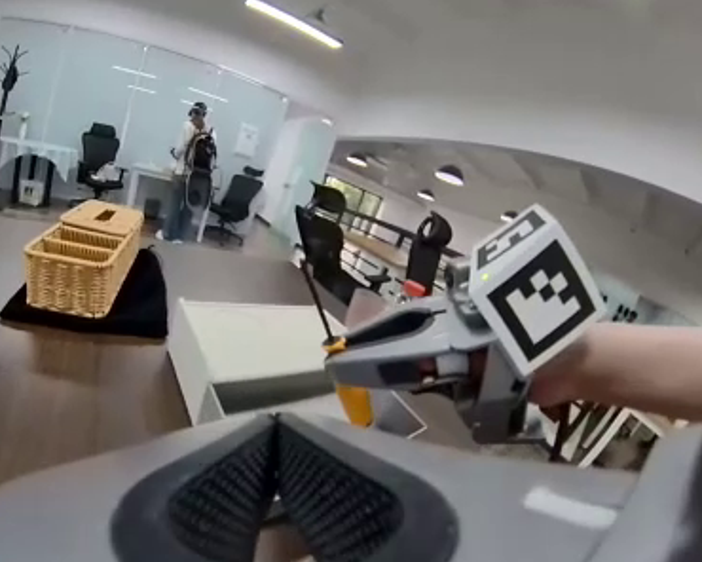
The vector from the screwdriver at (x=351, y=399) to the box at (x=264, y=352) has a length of 129 mm.
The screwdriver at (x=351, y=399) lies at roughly 241 mm from the camera.
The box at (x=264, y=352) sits 318 mm from the camera.
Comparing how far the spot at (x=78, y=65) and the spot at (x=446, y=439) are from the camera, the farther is the spot at (x=78, y=65).
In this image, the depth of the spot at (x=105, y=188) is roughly 2573 mm.
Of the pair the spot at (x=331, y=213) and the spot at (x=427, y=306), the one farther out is the spot at (x=331, y=213).
